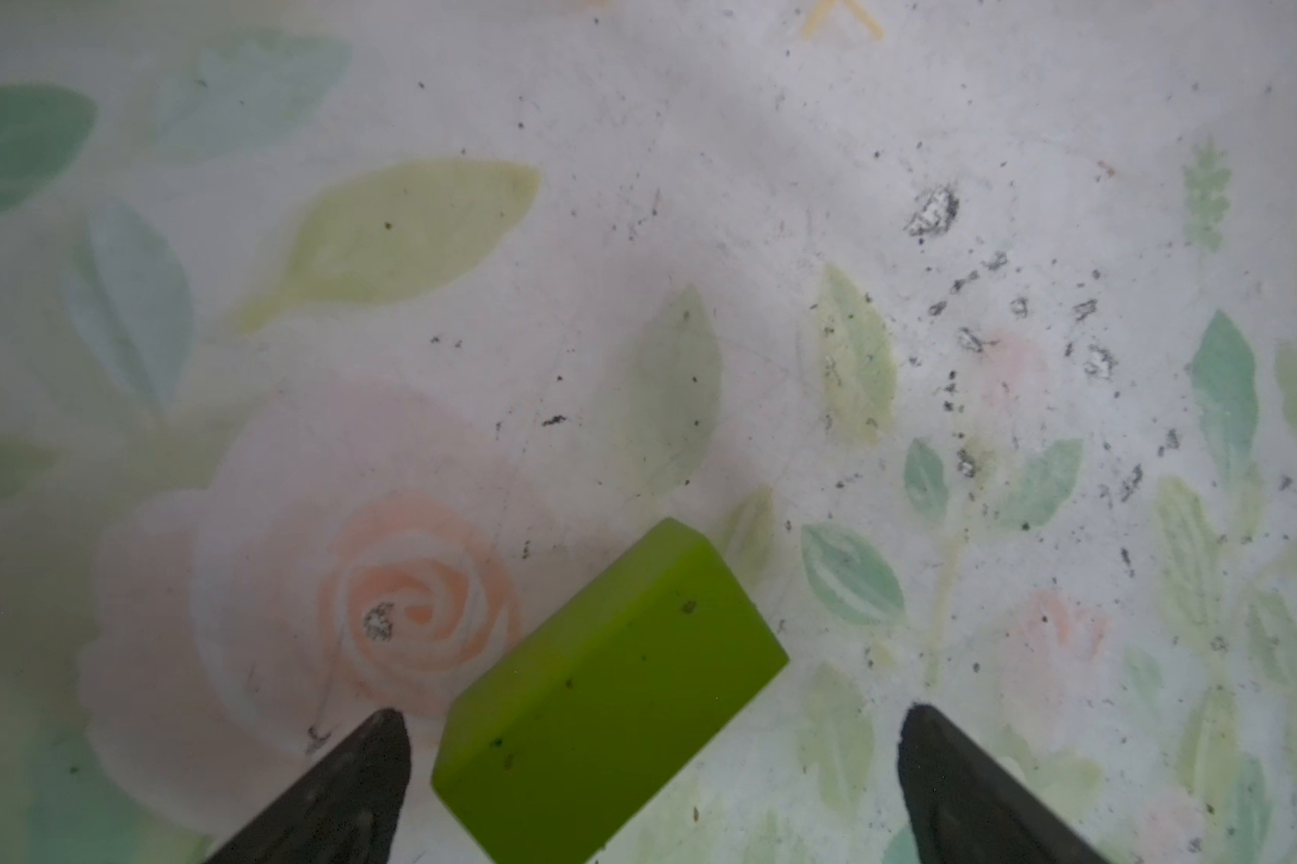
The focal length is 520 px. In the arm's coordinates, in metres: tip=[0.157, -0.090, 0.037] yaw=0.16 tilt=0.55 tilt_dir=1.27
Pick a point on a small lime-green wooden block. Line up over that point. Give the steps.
Small lime-green wooden block: pixel (608, 713)
Going straight down, the gripper lands at: (653, 745)
Gap right in the image ~ -0.008 m
Gap up in the image ~ 0.006 m
Image right, in the arm's axes = (cos(yaw), sin(yaw)) = (cos(0.16), sin(0.16)) = (0.987, 0.159)
Image up, in the arm's axes = (-sin(yaw), cos(yaw)) = (-0.159, 0.987)
Move = gap right * image right + gap up * image up = -0.008 * (0.987, 0.159) + 0.006 * (-0.159, 0.987) = (-0.009, 0.005) m
Goal = tip + move = (0.157, -0.090) + (-0.009, 0.005) = (0.148, -0.085) m
Distance to move = sqrt((-0.009)**2 + 0.005**2) = 0.010 m
Lined up already (within 0.02 m)? 0.010 < 0.02, so yes
